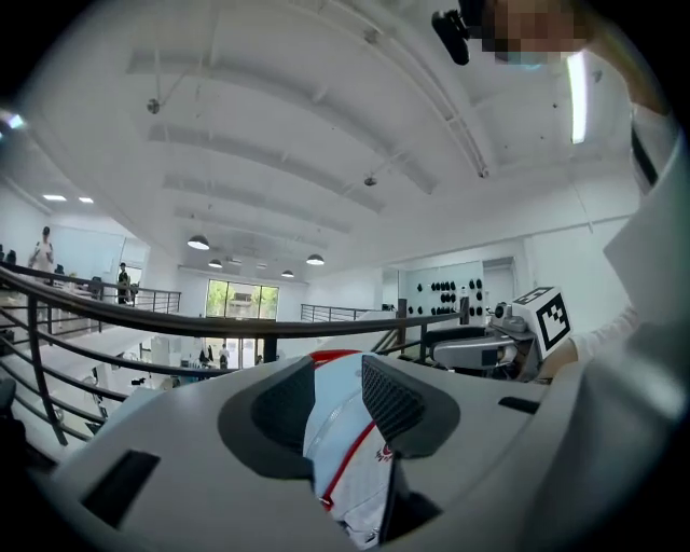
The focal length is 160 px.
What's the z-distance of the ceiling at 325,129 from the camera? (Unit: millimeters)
Around 2137 millimeters.
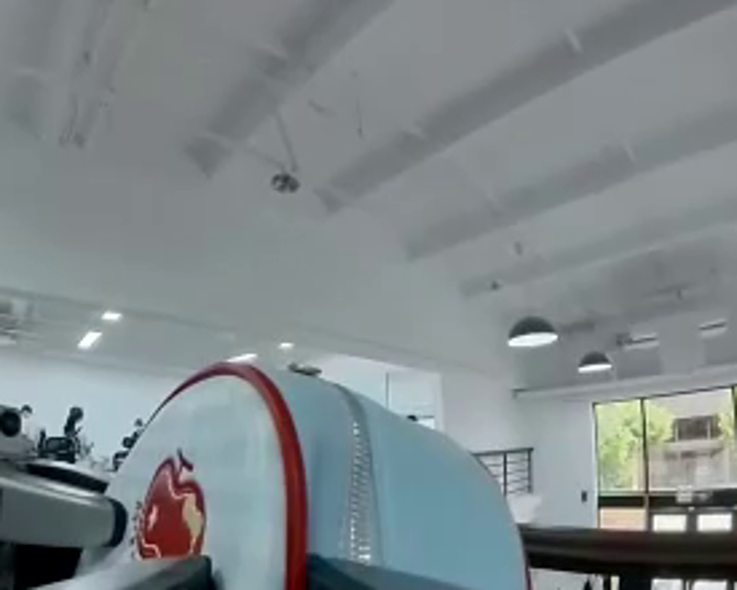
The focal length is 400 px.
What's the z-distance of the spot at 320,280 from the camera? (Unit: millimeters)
Around 4542 millimeters.
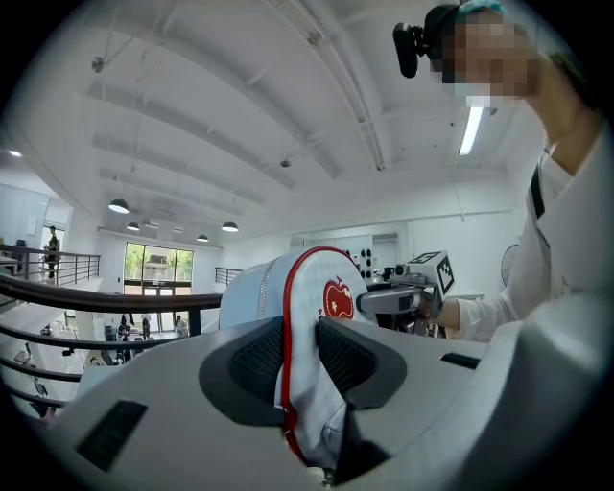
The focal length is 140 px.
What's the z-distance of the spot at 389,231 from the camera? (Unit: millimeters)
Around 4609 millimeters.
